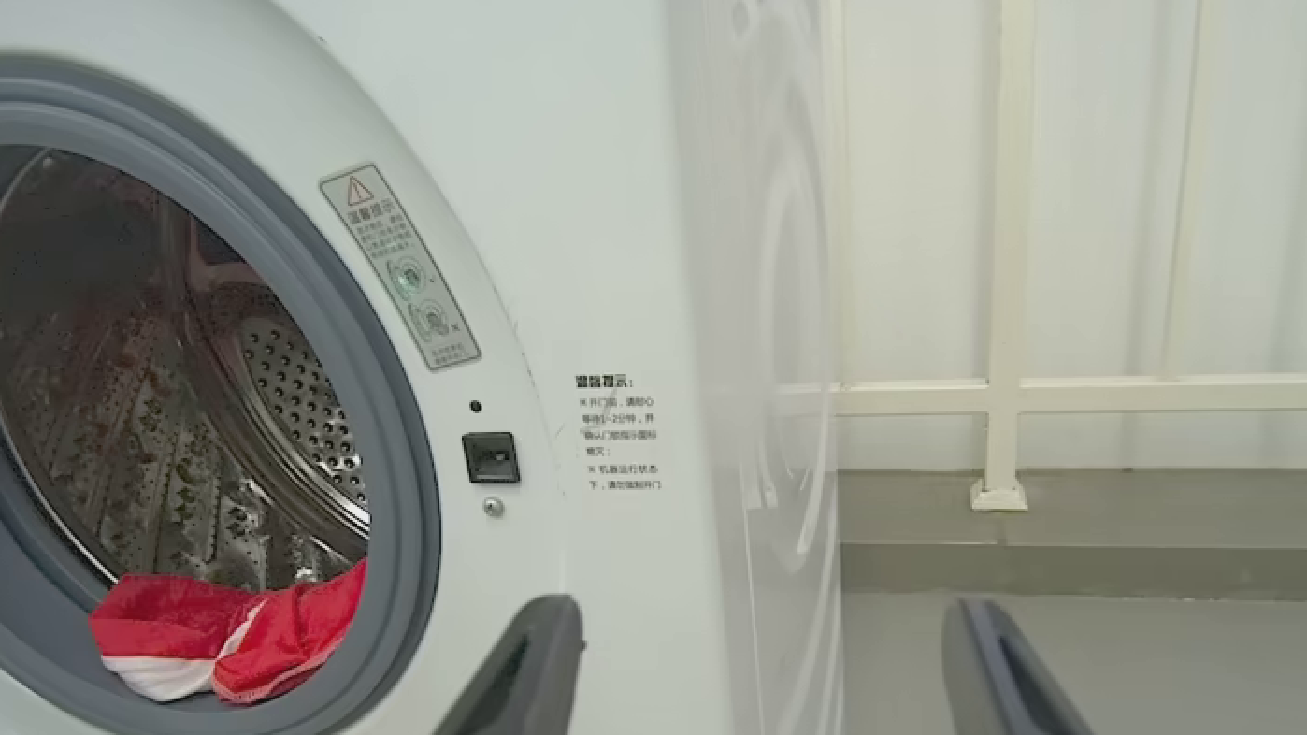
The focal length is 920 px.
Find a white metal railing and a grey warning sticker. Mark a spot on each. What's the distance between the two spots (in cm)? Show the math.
White metal railing: at (1001, 397), depth ≈ 111.2 cm
Grey warning sticker: at (361, 197), depth ≈ 34.2 cm
Offset in the image plane ≈ 47.3 cm
Depth offset = 111.2 − 34.2 = 77.0 cm
Total distance = √(offset in the image plane² + depth offset²) = √(47.3² + 77.0²) = 90.4 cm
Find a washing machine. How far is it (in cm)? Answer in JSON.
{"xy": [178, 169], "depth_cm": 34.9}
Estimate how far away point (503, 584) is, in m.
0.40
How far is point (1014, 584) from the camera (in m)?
1.09
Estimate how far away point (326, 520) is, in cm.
78.6
